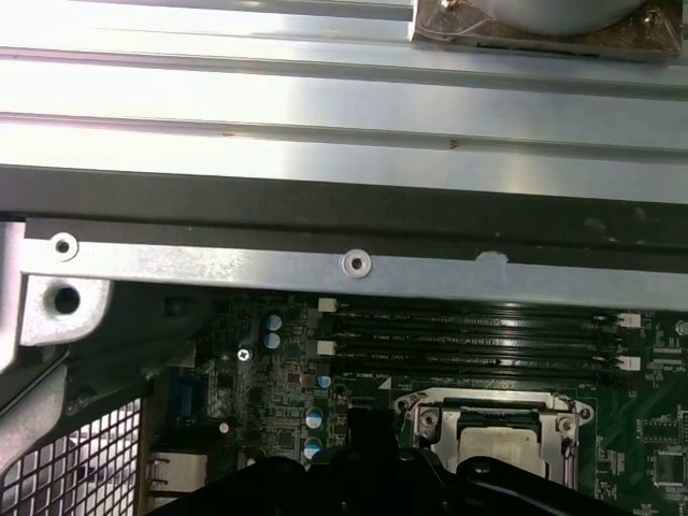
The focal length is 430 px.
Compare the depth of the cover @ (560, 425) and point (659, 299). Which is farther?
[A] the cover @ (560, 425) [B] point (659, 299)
A
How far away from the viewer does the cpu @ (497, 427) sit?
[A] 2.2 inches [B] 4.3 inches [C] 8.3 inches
C
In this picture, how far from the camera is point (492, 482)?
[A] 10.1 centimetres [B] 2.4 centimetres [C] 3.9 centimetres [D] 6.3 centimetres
A
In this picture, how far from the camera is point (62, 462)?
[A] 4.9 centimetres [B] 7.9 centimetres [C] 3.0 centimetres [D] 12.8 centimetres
D
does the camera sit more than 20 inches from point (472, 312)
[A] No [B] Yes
A
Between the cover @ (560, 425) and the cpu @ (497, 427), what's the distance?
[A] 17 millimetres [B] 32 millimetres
B
